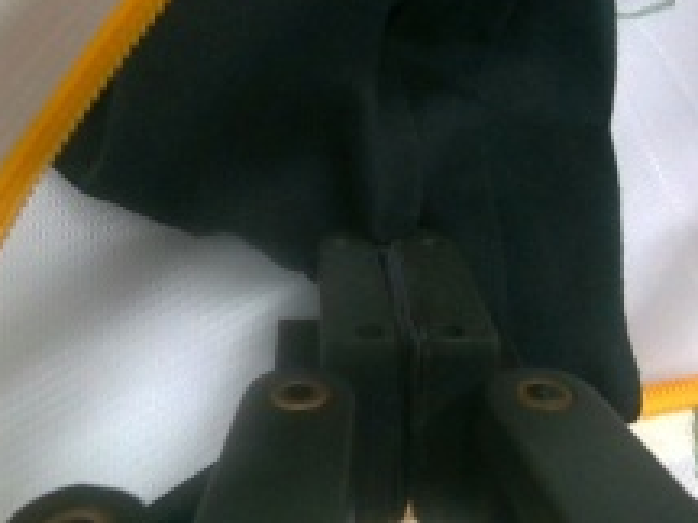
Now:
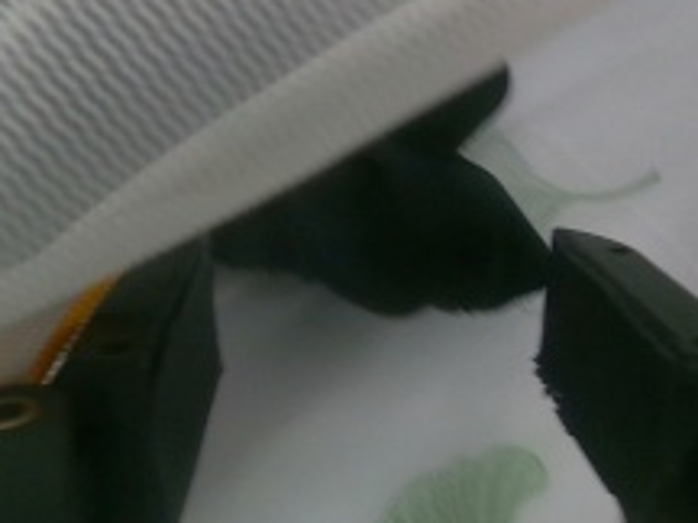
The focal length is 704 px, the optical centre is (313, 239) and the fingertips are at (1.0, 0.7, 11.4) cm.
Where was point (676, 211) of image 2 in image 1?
[685, 41]
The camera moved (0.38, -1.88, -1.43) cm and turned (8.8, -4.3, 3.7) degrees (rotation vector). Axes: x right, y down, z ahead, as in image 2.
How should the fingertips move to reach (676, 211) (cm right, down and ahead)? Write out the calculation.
Same point in image 1: (685, 41)
Lens distortion: small
With the camera's turn undone = (685, 41) rotated by (-8.8, 4.3, -3.7) degrees = (731, 123)
Shift in y = 123 - 211 = -88 px
Pixels from centre = 123 - 239 = -116 px
Depth = (focal length * move down - pixels from centre * move ahead) / shift = (704 * (-1.88) - (-116) * (-1.43)) / (-88) = (-1323.52 - 165.88) / (-88) = -1489.4 / (-88) = 16.9 cm
Right of the camera = (x - centre x) * depth / focal length = (676 - 313) * 16.9 / 704 = 8.7 cm
Down from the camera = (y - centre y) * depth / focal length = (211 - 239) * 16.9 / 704 = -0.7 cm
From the fingertips = (right, down, depth) - fingertips = (8.7, -0.7, 16.9) - (1.0, 0.7, 11.4) = (7.7, -1.4, 5.5) cm
Is that point where the fingertips would close? no
